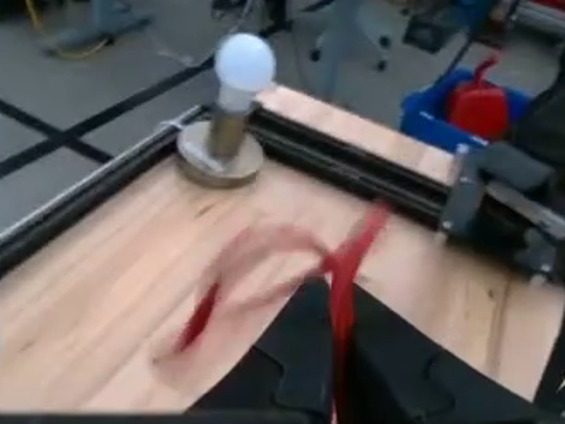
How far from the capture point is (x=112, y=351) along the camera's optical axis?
0.42 meters

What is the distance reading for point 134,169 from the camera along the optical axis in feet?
1.93

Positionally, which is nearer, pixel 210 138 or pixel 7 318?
pixel 7 318

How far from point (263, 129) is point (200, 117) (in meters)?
0.08

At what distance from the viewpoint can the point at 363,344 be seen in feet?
0.25

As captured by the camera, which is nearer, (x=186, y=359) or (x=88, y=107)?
(x=186, y=359)

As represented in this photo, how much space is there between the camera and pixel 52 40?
2.65 m

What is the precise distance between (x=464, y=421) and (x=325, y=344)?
0.03 metres

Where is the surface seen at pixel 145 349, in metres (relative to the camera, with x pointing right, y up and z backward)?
(-0.106, -0.106, -0.427)

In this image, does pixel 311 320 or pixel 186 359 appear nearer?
pixel 311 320

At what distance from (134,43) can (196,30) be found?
415 mm

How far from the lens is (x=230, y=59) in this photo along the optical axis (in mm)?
545

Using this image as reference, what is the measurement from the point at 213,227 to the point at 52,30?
2.63 m

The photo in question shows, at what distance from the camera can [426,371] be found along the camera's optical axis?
0.07m

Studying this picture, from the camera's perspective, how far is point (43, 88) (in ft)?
7.67

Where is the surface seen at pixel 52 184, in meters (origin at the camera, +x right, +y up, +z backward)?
(-0.777, 0.092, -1.871)

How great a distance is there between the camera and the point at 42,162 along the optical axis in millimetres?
1951
